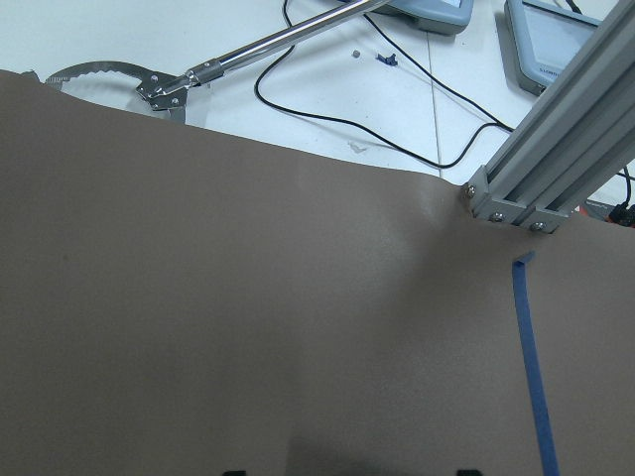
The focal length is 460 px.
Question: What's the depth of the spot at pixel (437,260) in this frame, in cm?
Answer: 30.8 cm.

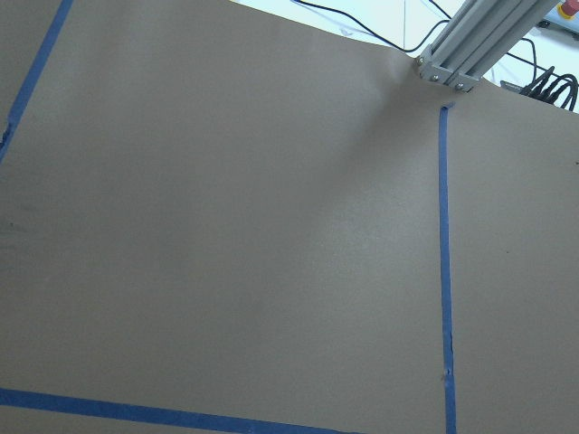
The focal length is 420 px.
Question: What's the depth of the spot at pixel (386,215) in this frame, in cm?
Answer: 40.6 cm.

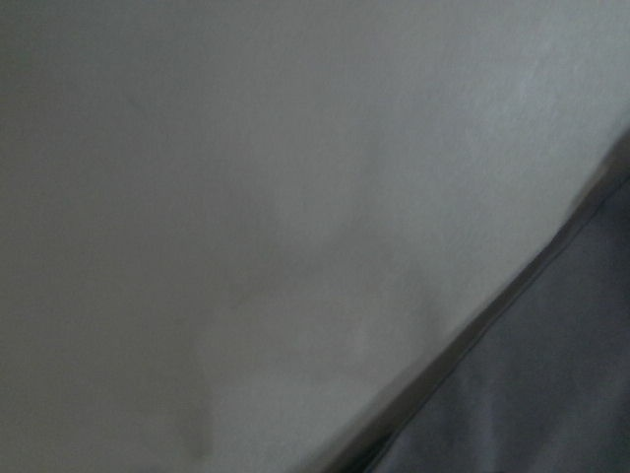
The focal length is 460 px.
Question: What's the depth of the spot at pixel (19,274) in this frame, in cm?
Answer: 15.1 cm.

